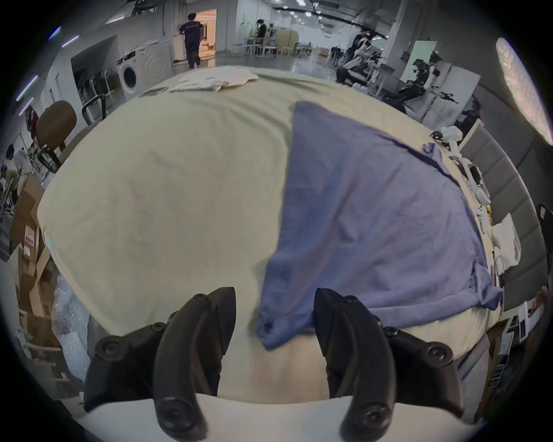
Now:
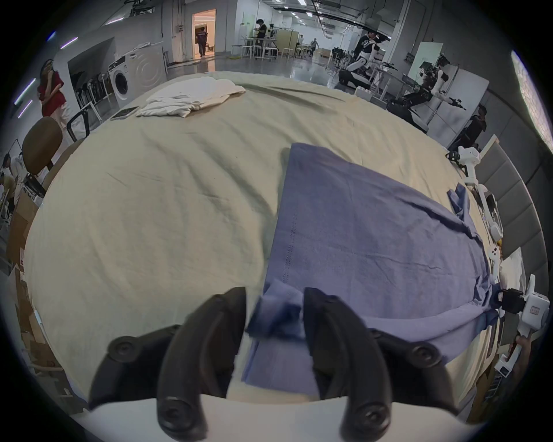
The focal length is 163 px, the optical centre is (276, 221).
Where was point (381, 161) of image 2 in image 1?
[365, 123]
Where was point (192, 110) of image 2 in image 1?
[222, 86]
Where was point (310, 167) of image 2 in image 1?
[314, 118]
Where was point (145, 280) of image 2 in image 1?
[201, 164]
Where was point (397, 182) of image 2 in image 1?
[378, 135]
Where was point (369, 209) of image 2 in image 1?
[356, 142]
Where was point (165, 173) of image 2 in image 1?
[212, 116]
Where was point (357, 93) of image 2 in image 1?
[354, 88]
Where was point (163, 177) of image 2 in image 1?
[211, 118]
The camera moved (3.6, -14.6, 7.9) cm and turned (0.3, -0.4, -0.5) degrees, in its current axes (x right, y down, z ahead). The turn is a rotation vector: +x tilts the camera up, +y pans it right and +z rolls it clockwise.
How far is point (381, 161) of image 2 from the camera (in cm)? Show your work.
In image 1: (365, 123)
Lens distortion: too large to triangulate
Depth ≈ 28.1 cm
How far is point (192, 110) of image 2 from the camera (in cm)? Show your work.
In image 1: (222, 86)
Lens distortion: too large to triangulate
Depth ≈ 29.4 cm
